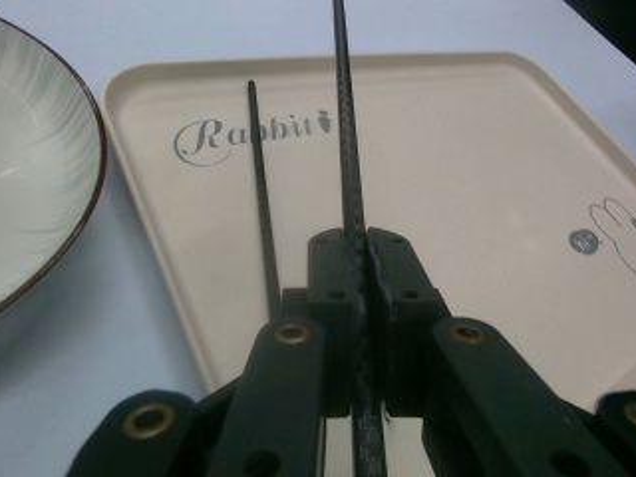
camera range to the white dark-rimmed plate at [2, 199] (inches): 6.7
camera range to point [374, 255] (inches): 3.7
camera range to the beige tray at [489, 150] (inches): 12.3
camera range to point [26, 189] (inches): 6.8
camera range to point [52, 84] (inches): 7.4
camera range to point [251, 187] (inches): 8.7
